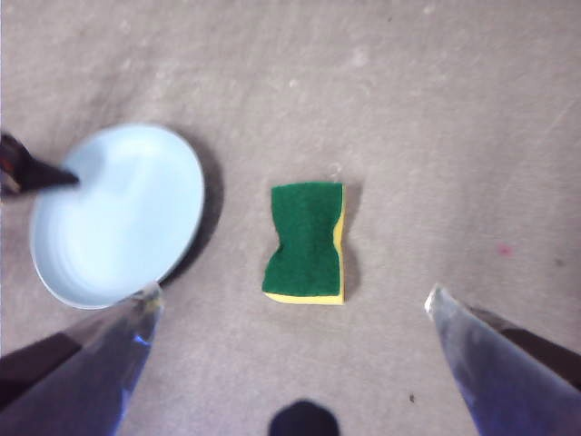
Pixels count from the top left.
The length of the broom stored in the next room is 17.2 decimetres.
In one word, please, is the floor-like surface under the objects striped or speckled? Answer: Speckled
Of the spot at (54, 371) and the sponge near (305, 242), which has the smaller depth? Answer: spot at (54, 371)
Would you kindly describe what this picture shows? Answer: A green and yellow sponge and a pale blue plate lie on a greyish-brown surface, with the gripper's jaws visible at the lower edges.
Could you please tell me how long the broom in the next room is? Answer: The broom is 17.2 decimetres long.
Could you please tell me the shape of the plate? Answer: Round, like a disc
